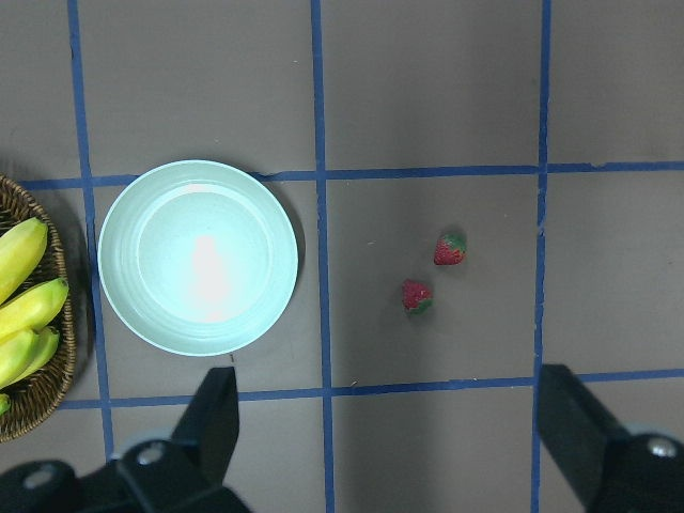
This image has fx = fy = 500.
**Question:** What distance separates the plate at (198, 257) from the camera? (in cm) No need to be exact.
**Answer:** 52 centimetres

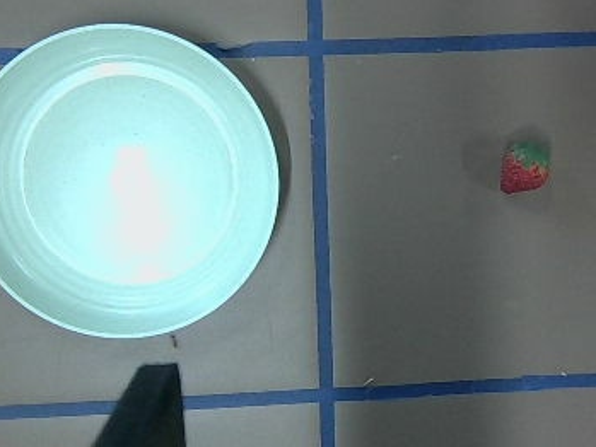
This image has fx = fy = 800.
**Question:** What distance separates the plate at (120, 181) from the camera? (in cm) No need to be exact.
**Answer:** 52 centimetres

